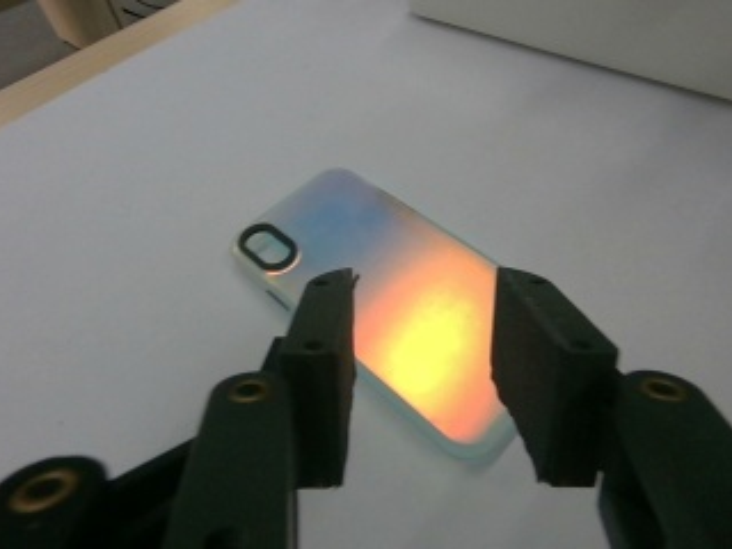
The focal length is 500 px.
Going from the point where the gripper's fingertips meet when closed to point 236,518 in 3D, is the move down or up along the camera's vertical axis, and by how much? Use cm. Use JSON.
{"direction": "down", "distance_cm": 1.7}

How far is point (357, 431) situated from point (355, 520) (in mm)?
30

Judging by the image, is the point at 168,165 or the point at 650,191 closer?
the point at 650,191

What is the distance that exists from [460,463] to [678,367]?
93mm

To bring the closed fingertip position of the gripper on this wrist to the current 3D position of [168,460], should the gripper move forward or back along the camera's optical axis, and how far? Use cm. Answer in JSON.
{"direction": "back", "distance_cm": 4.5}

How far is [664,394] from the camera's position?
68 millimetres

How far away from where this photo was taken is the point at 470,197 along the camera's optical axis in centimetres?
25.2

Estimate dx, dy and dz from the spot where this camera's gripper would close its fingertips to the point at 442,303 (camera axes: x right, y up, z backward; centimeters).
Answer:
(1.9, -0.5, -10.0)

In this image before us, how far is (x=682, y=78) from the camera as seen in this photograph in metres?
0.276

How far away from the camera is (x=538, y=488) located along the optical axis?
164 millimetres

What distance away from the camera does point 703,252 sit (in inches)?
8.52

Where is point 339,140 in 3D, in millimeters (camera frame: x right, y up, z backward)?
(-15, 78, -290)

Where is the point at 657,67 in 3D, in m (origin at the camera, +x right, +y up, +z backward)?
(0.170, 0.121, -0.281)

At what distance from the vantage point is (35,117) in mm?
323

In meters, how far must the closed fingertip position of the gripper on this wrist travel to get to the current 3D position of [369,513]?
0.090

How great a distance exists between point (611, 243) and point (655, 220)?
27 mm

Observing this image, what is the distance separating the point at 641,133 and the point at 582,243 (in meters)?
0.093

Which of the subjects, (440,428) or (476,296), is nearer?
(440,428)

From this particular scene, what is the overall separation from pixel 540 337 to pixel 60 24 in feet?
7.485

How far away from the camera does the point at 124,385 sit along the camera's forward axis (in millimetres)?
202

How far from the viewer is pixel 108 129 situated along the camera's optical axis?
31.3 cm

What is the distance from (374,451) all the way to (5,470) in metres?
0.133

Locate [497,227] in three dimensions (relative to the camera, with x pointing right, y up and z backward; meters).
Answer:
(0.064, 0.023, -0.238)

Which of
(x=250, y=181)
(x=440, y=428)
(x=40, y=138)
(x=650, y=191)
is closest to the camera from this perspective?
(x=440, y=428)

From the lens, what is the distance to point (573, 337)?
75 millimetres

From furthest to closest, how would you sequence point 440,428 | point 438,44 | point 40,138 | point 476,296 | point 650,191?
point 438,44, point 40,138, point 650,191, point 476,296, point 440,428
